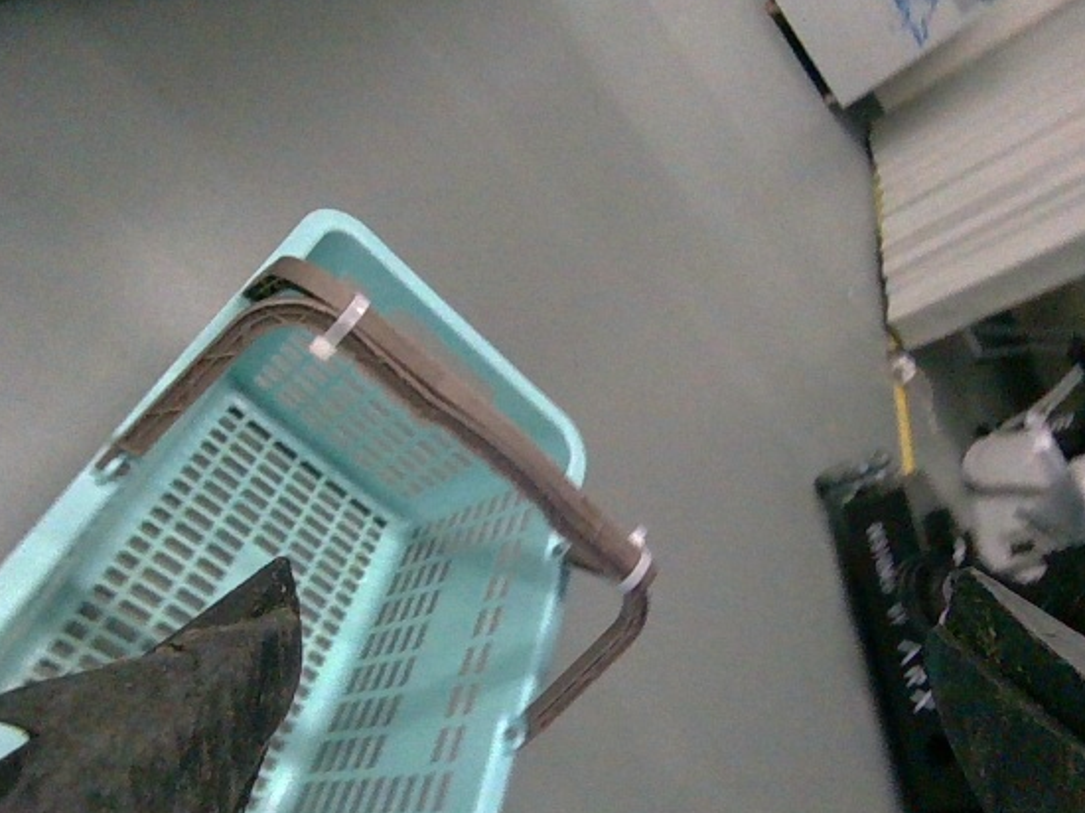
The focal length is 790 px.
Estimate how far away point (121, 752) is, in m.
0.069
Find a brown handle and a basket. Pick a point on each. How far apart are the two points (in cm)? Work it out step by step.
Brown handle: at (440, 397), depth ≈ 37.8 cm
Basket: at (415, 478), depth ≈ 70.3 cm
Offset across the image ≈ 9.0 cm
Depth offset = 70.3 - 37.8 = 32.5 cm
Total distance = √(offset across the image² + depth offset²) = √(9.0² + 32.5²) = 33.7 cm
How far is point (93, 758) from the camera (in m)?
0.067
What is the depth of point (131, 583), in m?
0.554
